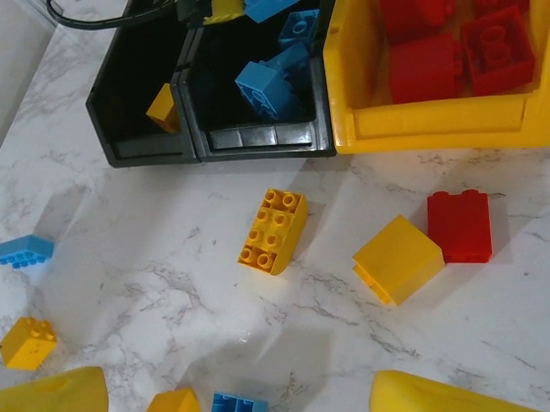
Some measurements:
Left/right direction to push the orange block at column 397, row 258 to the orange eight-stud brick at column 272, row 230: left.
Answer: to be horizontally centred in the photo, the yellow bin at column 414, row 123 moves left.
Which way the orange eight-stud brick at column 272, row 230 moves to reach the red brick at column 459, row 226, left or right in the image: right.
